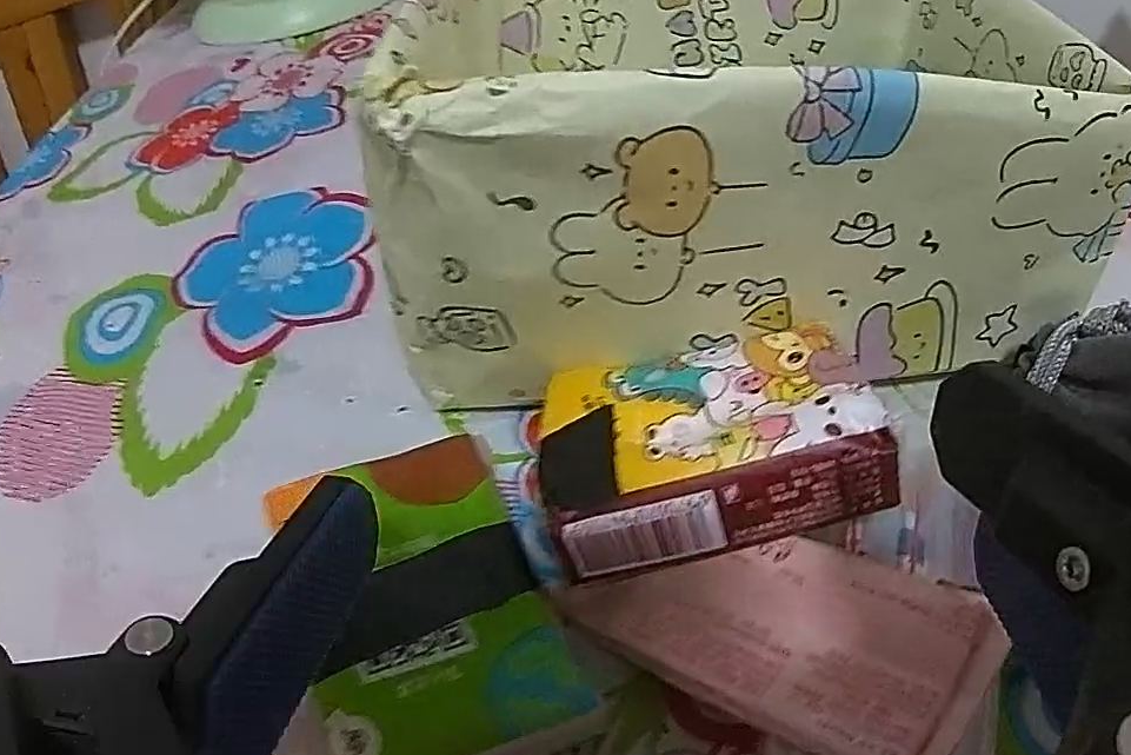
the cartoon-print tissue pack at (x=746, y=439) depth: 13.9 centimeters
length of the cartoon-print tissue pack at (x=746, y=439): 7.0 centimeters
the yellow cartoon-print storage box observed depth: 13.5 centimeters
